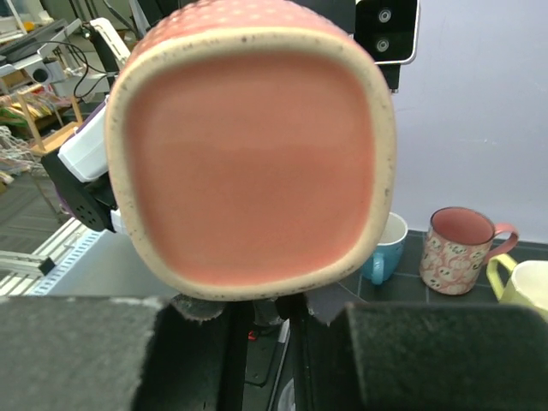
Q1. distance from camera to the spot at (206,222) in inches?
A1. 2.6

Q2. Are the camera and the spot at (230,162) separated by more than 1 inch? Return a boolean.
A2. True

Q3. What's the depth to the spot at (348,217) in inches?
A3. 2.7

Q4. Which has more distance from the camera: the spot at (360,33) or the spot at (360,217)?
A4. spot at (360,33)

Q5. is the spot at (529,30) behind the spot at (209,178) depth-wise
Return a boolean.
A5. True

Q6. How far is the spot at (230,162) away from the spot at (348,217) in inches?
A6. 1.0

